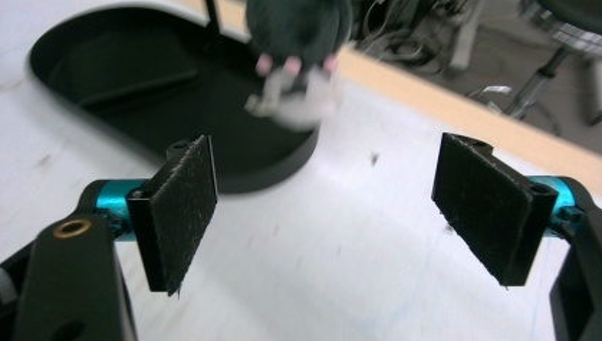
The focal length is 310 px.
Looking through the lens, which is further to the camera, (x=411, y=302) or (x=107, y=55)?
(x=107, y=55)

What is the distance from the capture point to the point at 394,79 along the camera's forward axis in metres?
0.338

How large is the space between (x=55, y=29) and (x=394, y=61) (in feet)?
4.391

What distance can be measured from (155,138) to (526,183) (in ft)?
0.879

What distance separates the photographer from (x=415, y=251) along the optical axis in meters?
0.222

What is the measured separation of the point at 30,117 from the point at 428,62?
147.0cm

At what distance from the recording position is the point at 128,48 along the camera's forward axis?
0.330 meters

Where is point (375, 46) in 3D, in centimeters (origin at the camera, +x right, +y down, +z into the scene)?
(35.2, -58.4, 147.4)

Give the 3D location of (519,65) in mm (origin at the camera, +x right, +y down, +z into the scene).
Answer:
(1005, -483, 1431)

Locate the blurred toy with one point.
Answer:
[298, 35]

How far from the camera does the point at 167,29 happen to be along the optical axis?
35.5 cm

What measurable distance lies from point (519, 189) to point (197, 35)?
346 millimetres

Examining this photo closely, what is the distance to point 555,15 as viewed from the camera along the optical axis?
69.0 cm

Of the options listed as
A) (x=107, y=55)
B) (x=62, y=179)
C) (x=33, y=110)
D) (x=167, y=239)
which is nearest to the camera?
(x=167, y=239)

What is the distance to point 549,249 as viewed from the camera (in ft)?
0.743

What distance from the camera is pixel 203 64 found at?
33.2 cm

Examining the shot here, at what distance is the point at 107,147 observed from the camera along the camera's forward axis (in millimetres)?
265

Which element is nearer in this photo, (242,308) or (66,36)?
(242,308)
